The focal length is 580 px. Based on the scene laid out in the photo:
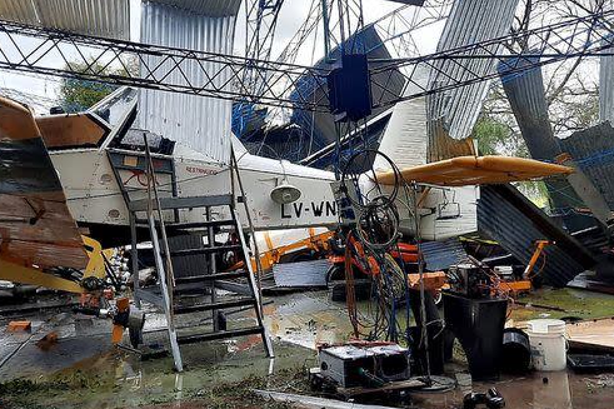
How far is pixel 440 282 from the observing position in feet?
19.4

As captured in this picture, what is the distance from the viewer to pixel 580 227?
16.7 m

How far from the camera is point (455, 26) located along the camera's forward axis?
1577 cm

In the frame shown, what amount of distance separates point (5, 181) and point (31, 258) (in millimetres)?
3796

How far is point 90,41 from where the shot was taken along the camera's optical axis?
452 inches

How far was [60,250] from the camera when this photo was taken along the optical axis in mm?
6478

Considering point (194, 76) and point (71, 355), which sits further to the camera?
point (194, 76)

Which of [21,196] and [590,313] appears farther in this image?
[590,313]

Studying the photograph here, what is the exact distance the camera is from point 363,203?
7.08 meters

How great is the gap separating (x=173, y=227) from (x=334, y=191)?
2.62 metres

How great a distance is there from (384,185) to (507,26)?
7674 millimetres

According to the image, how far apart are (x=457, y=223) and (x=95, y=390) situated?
8.25 meters

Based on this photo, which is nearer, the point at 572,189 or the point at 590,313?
the point at 590,313

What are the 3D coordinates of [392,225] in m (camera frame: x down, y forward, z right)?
(0.23, 6.47, 0.93)

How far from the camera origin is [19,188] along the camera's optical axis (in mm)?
3969

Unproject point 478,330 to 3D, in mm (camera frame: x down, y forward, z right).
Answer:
(1190, 5651, 1616)

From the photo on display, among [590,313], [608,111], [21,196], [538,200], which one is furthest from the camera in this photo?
[538,200]

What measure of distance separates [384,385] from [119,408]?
7.66ft

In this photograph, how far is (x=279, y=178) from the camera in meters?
8.93

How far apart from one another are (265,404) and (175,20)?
13.7 m

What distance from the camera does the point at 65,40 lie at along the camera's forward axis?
1170cm

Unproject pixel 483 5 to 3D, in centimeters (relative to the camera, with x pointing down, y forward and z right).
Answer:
(-527, 1540, 466)

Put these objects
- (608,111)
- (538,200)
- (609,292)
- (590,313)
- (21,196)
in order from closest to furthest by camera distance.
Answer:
(21,196), (590,313), (609,292), (608,111), (538,200)
